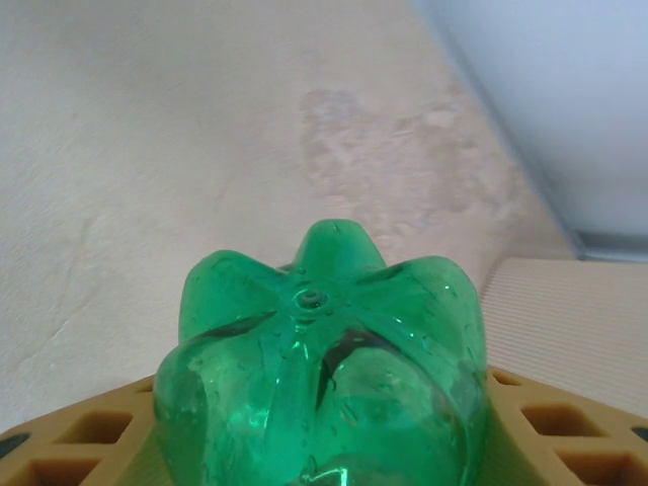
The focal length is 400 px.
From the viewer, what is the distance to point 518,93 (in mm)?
526

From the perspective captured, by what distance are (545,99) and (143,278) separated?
537 millimetres

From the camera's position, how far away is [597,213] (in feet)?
2.25

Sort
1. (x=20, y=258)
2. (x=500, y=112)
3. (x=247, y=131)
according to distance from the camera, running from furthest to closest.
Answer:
(x=500, y=112), (x=247, y=131), (x=20, y=258)

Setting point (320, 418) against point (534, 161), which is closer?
point (320, 418)

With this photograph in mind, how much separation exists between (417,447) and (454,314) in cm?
2.5

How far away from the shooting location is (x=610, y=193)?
632 millimetres

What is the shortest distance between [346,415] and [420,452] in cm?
1.4

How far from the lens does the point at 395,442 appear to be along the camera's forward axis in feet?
0.20

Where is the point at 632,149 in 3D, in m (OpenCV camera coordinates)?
(0.429, -0.125, 0.536)

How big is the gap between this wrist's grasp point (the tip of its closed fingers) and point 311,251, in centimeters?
3.2

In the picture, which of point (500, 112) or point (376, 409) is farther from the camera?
point (500, 112)

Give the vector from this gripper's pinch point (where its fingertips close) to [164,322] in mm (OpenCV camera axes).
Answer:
(-93, 14, 140)

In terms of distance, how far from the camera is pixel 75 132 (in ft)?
0.65

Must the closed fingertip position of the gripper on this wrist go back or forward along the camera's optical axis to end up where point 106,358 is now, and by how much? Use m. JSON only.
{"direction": "forward", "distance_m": 0.121}

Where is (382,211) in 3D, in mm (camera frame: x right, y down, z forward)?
(55, -26, 351)

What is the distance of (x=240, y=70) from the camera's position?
0.25 m

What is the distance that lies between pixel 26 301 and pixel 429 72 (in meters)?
0.37

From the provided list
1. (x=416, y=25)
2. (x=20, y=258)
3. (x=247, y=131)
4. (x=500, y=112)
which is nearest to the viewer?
(x=20, y=258)

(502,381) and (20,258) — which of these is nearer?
(502,381)

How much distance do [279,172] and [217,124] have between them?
5.5 centimetres

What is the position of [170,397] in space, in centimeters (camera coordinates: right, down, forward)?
(-2.6, 2.7, 6.7)

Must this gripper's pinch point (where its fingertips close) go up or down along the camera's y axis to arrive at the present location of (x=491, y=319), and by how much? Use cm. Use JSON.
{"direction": "down", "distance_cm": 5.3}

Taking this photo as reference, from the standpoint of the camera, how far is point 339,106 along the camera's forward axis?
0.31m

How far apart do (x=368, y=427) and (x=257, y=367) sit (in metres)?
0.02

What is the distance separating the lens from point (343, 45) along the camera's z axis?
1.005 ft

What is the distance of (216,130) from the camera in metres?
0.24
